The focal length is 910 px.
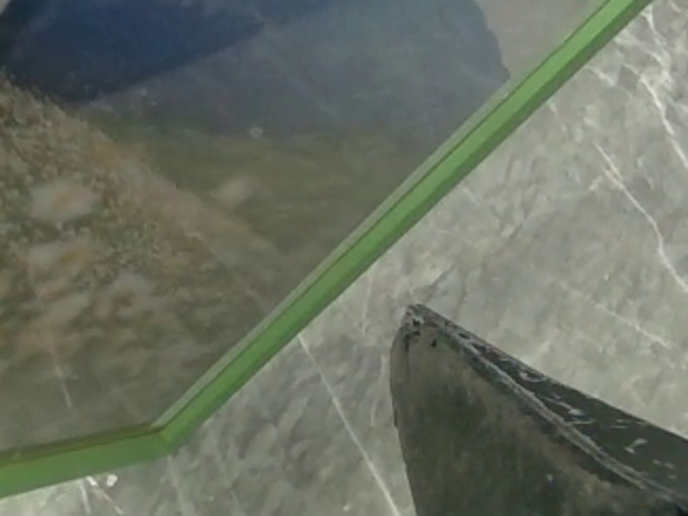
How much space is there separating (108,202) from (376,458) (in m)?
0.29

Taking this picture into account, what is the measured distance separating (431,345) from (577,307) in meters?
0.46

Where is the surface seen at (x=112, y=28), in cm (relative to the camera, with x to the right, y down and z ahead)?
(-5.9, -5.9, 22.3)

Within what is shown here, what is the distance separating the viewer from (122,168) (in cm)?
27.7

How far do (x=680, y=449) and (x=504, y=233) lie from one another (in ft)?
1.69

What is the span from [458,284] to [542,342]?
60 mm

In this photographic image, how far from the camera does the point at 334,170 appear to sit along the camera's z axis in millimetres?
374

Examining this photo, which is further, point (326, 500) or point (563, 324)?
point (563, 324)

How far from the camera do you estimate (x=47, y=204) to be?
0.26 metres

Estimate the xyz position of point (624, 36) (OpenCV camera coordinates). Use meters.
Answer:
(0.197, -0.161, 0.699)

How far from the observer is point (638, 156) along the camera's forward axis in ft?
2.10

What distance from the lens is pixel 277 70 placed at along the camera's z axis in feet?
0.95

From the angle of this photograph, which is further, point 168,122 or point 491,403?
point 168,122

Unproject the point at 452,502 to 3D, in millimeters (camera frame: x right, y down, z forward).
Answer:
(13, 32, 124)

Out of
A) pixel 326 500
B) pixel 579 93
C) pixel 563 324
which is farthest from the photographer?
pixel 579 93

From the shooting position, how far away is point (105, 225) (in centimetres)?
29.6

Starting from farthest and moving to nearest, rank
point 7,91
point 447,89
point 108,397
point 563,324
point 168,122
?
point 563,324 > point 108,397 > point 447,89 > point 168,122 > point 7,91

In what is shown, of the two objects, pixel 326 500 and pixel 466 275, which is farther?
pixel 466 275

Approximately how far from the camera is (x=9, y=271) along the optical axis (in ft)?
0.92

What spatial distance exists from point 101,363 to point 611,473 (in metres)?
0.32

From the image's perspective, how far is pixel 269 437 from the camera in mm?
538

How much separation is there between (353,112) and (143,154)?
96 millimetres

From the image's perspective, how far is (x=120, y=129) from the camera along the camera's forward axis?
0.852 feet
